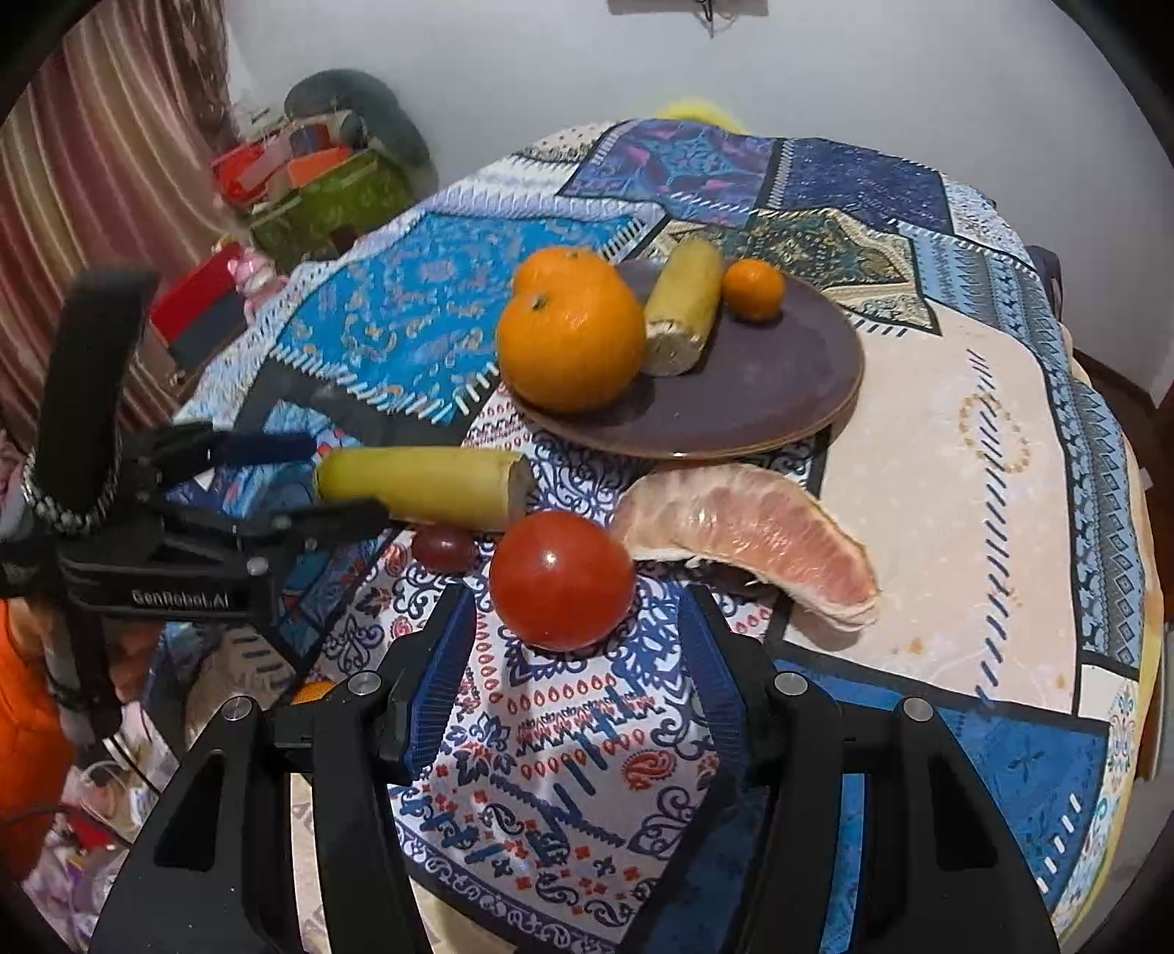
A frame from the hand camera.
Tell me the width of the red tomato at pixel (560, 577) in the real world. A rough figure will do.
roughly 5 centimeters

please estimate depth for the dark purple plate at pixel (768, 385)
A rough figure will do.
roughly 20 centimeters

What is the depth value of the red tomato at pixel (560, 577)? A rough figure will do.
roughly 13 centimeters

